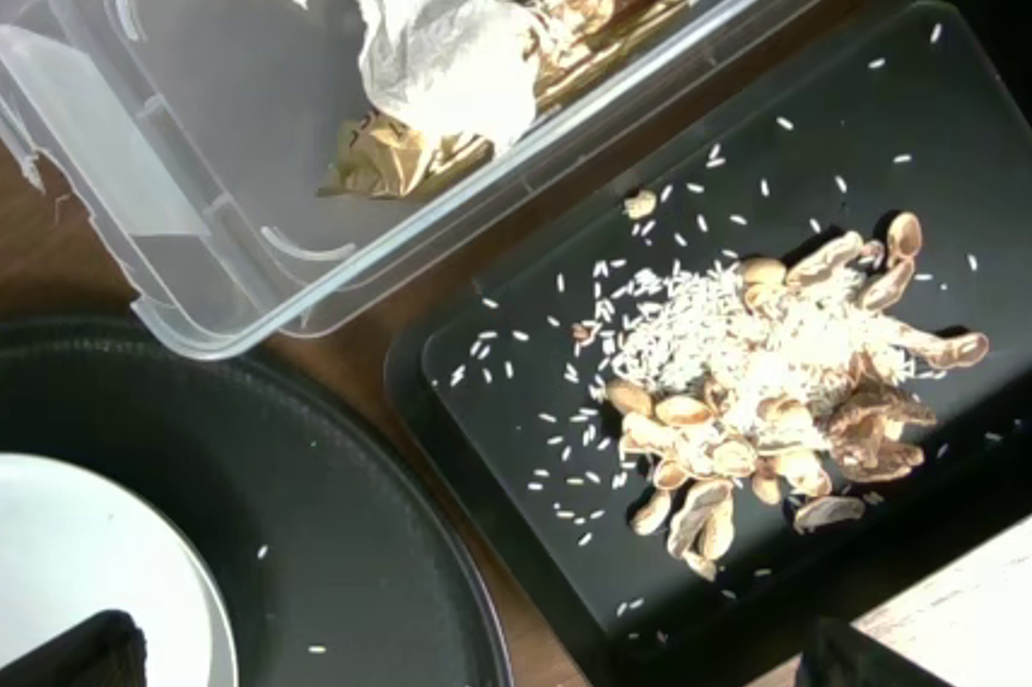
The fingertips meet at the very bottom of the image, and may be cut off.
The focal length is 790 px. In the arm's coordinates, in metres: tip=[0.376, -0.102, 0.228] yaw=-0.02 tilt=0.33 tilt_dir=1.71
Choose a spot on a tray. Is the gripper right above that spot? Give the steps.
Tray: at (994, 92)
Spot straight below the gripper: (499, 396)
Gap right in the picture ~ 0.191 m
Gap up in the picture ~ 0.121 m
Picture right, in the arm's axes = (cos(yaw), sin(yaw)) = (cos(-0.02), sin(-0.02)) = (1.000, -0.020)
Picture up, in the arm's axes = (-sin(yaw), cos(yaw)) = (0.020, 1.000)
Move = gap right * picture right + gap up * picture up = 0.191 * (1.000, -0.020) + 0.121 * (0.020, 1.000) = (0.193, 0.117) m
New position = tip + move = (0.376, -0.102) + (0.193, 0.117) = (0.569, 0.015) m
Distance to move = sqrt(0.193**2 + 0.117**2) = 0.226 m
Lined up (within 0.02 m)? 0.226 >= 0.02, so no
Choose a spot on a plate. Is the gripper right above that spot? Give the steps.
Plate: at (3, 543)
Spot straight below the gripper: (499, 396)
Gap right in the picture ~ -0.219 m
Gap up in the picture ~ -0.067 m
Picture right, in the arm's axes = (cos(yaw), sin(yaw)) = (cos(-0.02), sin(-0.02)) = (1.000, -0.020)
Picture up, in the arm's axes = (-sin(yaw), cos(yaw)) = (0.020, 1.000)
Move = gap right * picture right + gap up * picture up = -0.219 * (1.000, -0.020) + (-0.067) * (0.020, 1.000) = (-0.220, -0.063) m
New position = tip + move = (0.376, -0.102) + (-0.220, -0.063) = (0.156, -0.165) m
Distance to move = sqrt((-0.220)**2 + (-0.063)**2) = 0.229 m
Lined up (within 0.02 m)? 0.229 >= 0.02, so no
